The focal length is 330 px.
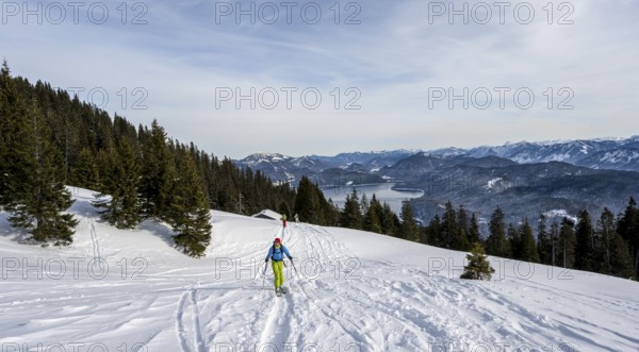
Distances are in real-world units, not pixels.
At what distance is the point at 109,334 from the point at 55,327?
1.43 metres

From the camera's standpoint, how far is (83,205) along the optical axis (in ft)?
92.4

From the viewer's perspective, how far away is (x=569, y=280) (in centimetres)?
1773

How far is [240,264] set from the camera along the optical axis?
23.6m

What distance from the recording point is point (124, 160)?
26266 mm

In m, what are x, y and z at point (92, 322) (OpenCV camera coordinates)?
(-5.62, 3.63, 8.07)

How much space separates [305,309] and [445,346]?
415cm

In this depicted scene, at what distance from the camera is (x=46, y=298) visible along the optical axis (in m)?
10.5

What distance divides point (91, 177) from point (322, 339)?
1709 inches

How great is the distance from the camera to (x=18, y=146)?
21.3 meters

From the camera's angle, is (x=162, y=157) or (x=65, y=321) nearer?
(x=65, y=321)

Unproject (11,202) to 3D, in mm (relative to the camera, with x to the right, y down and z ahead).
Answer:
(-19542, 1688, 20688)

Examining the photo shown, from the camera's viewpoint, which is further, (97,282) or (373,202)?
(373,202)

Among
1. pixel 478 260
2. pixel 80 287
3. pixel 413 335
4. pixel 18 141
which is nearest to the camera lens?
pixel 413 335

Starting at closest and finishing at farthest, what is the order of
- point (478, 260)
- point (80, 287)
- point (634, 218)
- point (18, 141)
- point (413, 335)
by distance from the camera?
point (413, 335)
point (80, 287)
point (478, 260)
point (18, 141)
point (634, 218)

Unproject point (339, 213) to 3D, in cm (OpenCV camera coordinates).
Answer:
(480, 908, 7950)

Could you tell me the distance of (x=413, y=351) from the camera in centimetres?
715

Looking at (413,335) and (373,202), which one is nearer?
(413,335)

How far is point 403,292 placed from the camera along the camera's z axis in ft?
40.6

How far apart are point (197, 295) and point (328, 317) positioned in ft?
17.8

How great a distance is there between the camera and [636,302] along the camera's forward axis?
1233cm

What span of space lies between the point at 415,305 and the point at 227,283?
8.77 metres

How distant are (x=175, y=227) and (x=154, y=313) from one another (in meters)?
18.3
